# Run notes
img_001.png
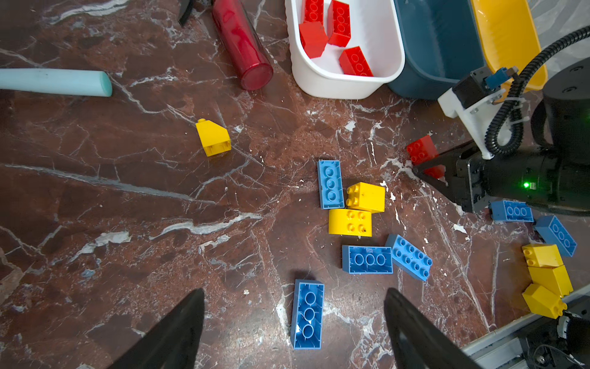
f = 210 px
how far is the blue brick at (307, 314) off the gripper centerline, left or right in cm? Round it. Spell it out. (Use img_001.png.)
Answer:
right by two centimetres
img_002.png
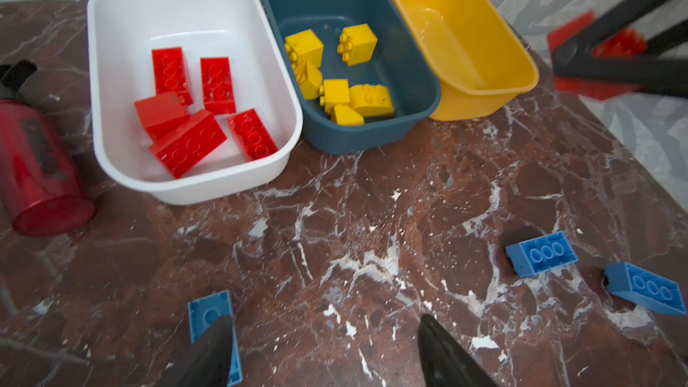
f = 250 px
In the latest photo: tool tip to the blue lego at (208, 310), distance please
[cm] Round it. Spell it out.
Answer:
fifteen centimetres
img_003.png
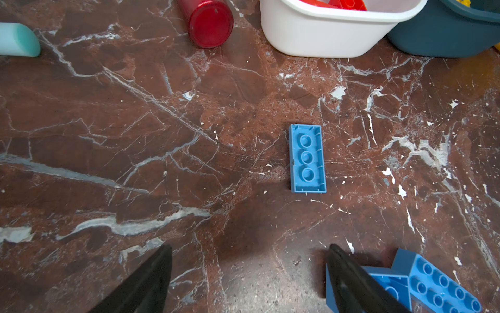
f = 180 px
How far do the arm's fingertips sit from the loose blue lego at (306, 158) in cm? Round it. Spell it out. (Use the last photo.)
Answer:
eleven centimetres
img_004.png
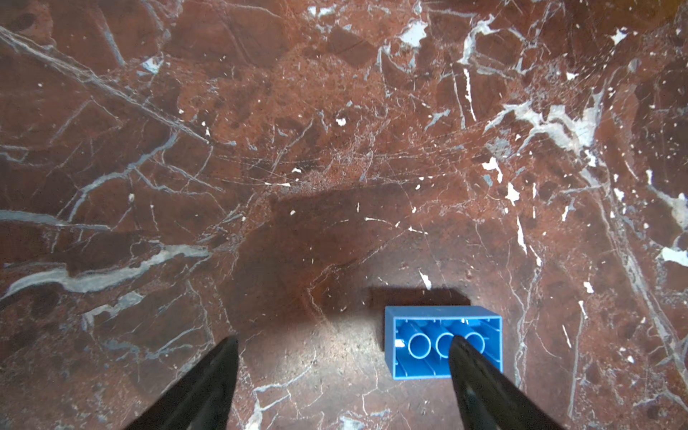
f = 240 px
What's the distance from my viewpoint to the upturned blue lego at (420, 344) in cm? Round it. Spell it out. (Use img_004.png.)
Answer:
fourteen centimetres
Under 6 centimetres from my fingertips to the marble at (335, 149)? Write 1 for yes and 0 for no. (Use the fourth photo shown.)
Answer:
0
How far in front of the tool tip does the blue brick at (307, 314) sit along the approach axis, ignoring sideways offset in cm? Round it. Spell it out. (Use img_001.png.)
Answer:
nine centimetres
